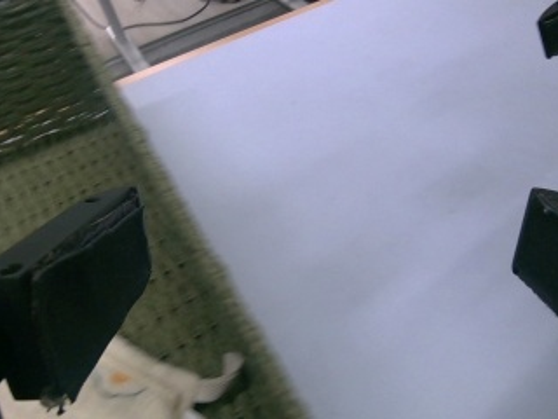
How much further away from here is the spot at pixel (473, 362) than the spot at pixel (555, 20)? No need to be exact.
0.04 m
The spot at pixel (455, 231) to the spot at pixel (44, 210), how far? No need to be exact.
0.31 m
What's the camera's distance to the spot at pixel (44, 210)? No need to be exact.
0.30 m
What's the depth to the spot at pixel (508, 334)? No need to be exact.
0.22 m
